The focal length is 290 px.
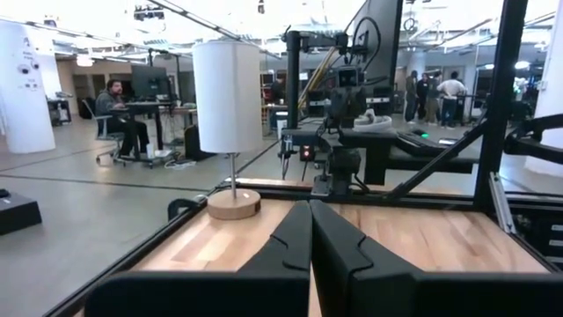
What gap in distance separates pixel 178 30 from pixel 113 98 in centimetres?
182.7

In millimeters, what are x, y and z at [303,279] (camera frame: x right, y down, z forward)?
(2, 15, 35)

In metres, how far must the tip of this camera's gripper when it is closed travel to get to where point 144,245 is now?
0.55

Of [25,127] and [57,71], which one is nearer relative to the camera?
[25,127]

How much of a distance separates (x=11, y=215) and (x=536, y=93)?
650.6cm

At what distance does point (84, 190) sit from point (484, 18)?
6146 millimetres

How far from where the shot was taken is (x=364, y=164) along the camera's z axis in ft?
3.77

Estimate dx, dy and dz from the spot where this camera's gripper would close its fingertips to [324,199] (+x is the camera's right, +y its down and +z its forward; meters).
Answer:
(0.104, 0.090, 0.699)

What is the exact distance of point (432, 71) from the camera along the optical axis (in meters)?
4.69

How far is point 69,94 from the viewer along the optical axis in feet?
17.83

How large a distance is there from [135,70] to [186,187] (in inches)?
77.76

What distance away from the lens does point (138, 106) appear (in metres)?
4.11

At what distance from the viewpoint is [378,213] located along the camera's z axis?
2.388 ft

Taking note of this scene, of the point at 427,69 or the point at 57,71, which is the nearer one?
the point at 427,69

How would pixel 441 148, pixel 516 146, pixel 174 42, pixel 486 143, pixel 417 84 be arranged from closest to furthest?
pixel 486 143
pixel 516 146
pixel 441 148
pixel 417 84
pixel 174 42

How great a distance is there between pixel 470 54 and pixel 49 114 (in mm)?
7490

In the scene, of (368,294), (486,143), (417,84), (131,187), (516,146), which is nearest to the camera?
(368,294)

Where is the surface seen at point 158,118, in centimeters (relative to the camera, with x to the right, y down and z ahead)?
(-190.6, -64.7, 432.5)

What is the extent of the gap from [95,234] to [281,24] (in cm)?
423.4

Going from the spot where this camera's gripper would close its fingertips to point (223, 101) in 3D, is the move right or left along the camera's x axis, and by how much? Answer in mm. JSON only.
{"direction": "left", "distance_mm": 144}

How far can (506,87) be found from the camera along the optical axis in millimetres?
649

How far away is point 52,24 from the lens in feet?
16.09

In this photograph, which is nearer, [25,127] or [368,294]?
[368,294]

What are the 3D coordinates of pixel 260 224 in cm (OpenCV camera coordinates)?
(-5.5, 15.2, 67.6)

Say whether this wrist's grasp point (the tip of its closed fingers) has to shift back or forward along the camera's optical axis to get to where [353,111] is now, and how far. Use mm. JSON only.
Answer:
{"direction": "forward", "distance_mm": 489}

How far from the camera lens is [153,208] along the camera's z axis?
2.85m

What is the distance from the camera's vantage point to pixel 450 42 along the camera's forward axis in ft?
14.90
